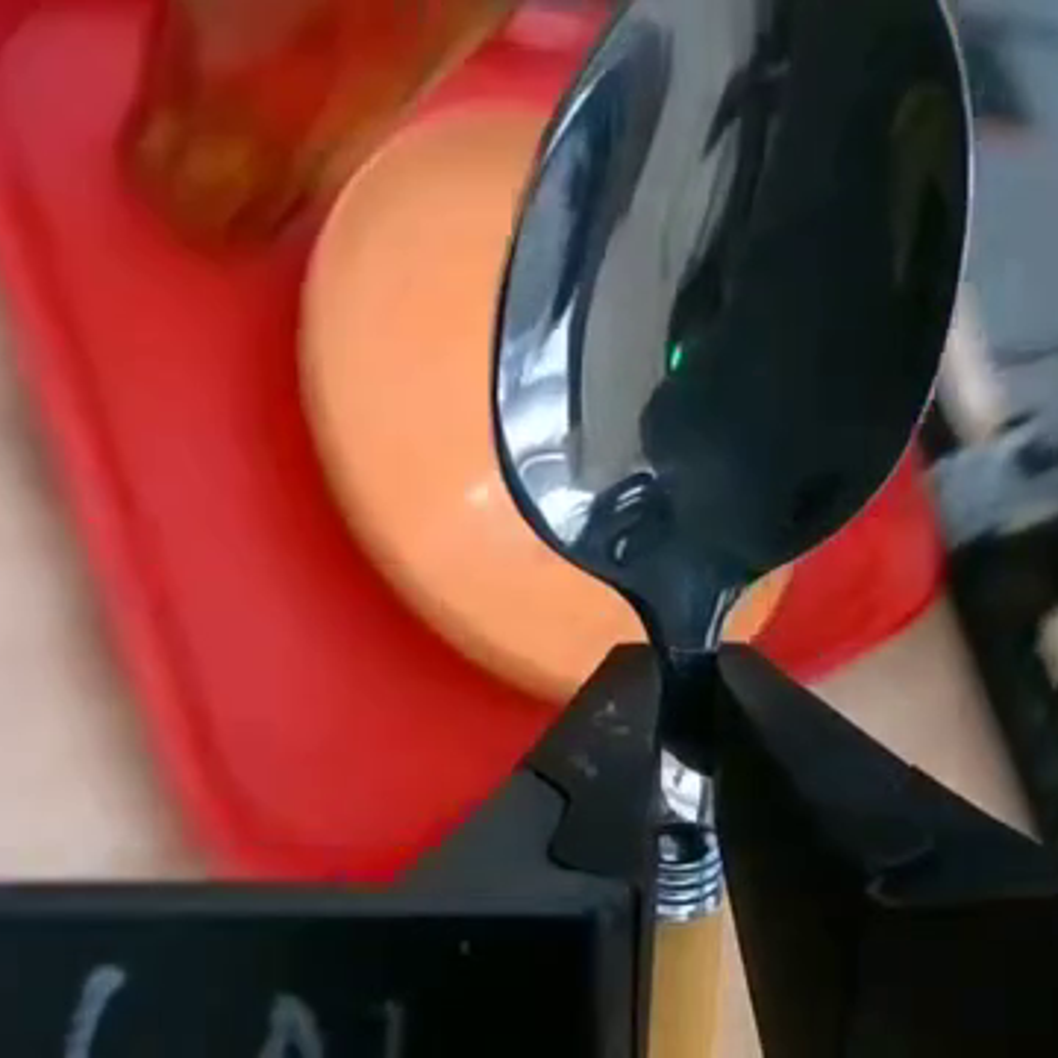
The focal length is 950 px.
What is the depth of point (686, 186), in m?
0.100
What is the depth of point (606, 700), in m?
0.090
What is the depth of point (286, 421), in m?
0.336
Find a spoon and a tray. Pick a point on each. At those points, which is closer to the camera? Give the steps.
Spoon: pixel (742, 239), depth ≈ 10.2 cm
Tray: pixel (336, 736), depth ≈ 31.6 cm
Compare the depths: 10.2 < 31.6
Answer: spoon
